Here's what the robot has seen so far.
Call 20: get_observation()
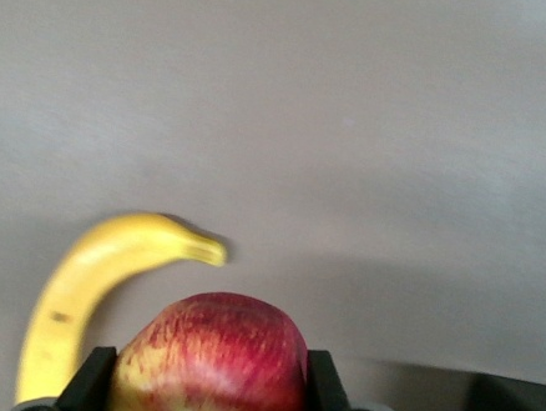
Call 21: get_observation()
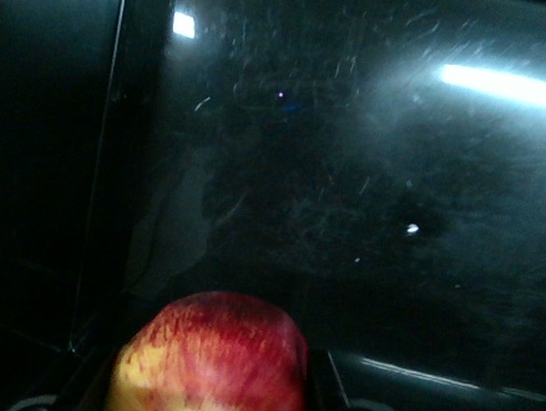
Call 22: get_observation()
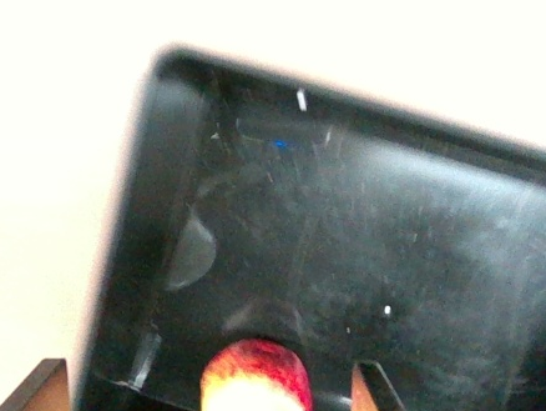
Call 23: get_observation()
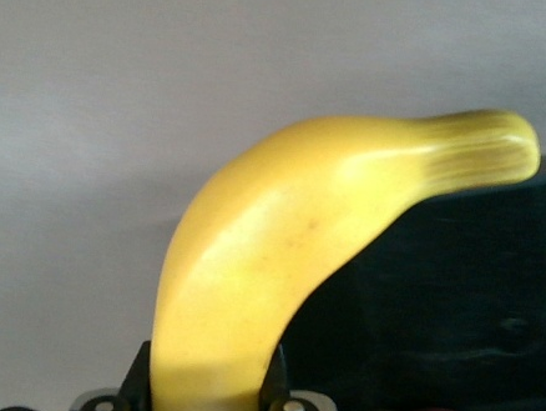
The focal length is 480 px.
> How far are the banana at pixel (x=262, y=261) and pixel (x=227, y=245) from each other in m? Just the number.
0.009
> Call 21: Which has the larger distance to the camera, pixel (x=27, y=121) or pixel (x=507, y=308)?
pixel (x=507, y=308)
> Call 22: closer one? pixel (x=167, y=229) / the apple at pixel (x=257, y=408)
apple at pixel (x=257, y=408)
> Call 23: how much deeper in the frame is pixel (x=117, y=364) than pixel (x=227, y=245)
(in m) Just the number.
0.212
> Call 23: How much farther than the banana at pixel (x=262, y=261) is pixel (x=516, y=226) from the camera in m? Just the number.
0.187
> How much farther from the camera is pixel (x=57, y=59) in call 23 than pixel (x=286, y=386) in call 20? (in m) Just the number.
0.155
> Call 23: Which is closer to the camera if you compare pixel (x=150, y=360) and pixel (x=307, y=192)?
pixel (x=307, y=192)
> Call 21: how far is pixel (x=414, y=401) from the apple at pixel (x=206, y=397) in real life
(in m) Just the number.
0.146
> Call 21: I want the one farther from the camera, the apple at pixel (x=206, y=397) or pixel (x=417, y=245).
pixel (x=417, y=245)
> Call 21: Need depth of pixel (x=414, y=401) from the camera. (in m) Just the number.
0.238
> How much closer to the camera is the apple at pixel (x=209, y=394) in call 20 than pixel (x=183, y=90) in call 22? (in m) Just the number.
0.133
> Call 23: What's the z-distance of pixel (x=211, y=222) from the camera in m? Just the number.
0.112
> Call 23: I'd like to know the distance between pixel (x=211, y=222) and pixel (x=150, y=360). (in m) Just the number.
0.049
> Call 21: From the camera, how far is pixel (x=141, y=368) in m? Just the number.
0.132
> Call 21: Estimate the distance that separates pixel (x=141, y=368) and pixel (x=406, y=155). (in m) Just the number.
0.142
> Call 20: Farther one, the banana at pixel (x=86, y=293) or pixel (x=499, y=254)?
pixel (x=499, y=254)
